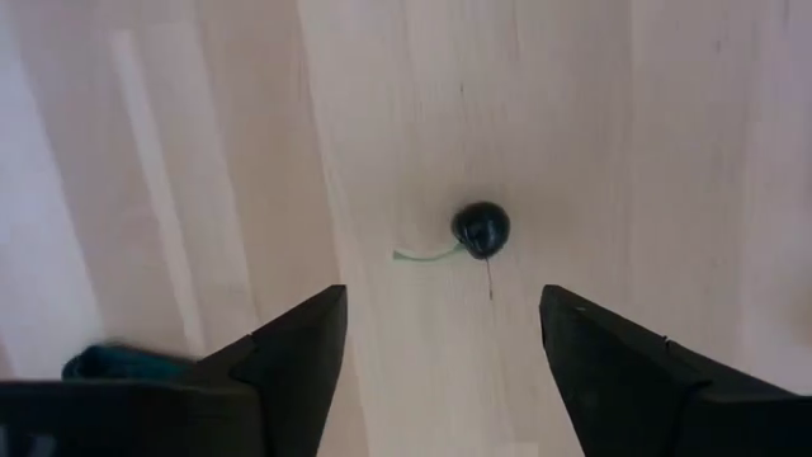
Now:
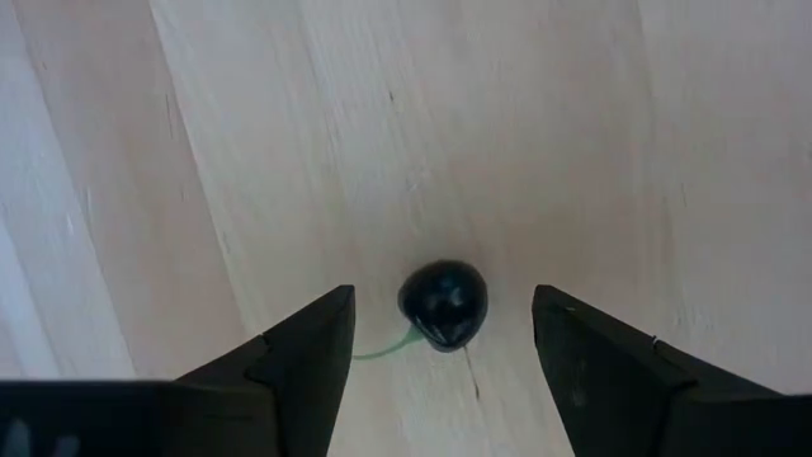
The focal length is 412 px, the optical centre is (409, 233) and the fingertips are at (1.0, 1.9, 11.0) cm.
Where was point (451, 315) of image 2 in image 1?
[485, 235]
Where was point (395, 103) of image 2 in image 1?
[463, 93]
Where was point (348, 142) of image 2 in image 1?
[427, 110]
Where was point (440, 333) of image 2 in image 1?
[478, 245]
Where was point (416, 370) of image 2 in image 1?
[456, 273]
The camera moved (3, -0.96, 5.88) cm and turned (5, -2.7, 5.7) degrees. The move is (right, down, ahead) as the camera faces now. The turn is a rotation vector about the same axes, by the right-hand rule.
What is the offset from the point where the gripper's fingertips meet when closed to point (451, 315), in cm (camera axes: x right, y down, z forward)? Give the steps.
Same point in image 1: (485, 235)
Lens distortion: small
Corrected for the turn = (485, 235) rotated by (-5, 2.7, -5.7) degrees = (507, 263)
Disparity in x = 507 - 451 = 56 px
Pixels from centre = 507 - 409 = 98 px
Depth = (focal length * move right - pixels from centre * move ahead) / disparity = (412 * 3 - 98 * 5.88) / 56 = (1236 - 576.24) / 56 = 659.76 / 56 = 11.8 cm
Right of the camera = (x - centre x) * depth / focal length = (451 - 409) * 11.8 / 412 = 1.2 cm
Down from the camera = (y - centre y) * depth / focal length = (315 - 233) * 11.8 / 412 = 2.3 cm
Offset = (right, down, depth) - fingertips = (1.2, 2.3, 11.8) - (1.0, 1.9, 11.0) = (0.2, 0.4, 0.8) cm
Between the fingers? maybe
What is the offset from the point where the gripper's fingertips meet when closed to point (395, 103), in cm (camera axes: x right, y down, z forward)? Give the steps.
Same point in image 1: (463, 93)
Lens distortion: small
Corrected for the turn = (463, 93) rotated by (-5, 2.7, -5.7) degrees = (469, 126)
Disparity in x = 469 - 395 = 74 px
Pixels from centre = 469 - 409 = 60 px
Depth = (focal length * move right - pixels from centre * move ahead) / disparity = (412 * 3 - 60 * 5.88) / 74 = (1236 - 352.8) / 74 = 883.2 / 74 = 11.9 cm
Right of the camera = (x - centre x) * depth / focal length = (395 - 409) * 11.9 / 412 = -0.4 cm
Down from the camera = (y - centre y) * depth / focal length = (103 - 233) * 11.9 / 412 = -3.8 cm
Offset = (right, down, depth) - fingertips = (-0.4, -3.8, 11.9) - (1.0, 1.9, 11.0) = (-1.4, -5.7, 0.9) cm
Between the fingers? no
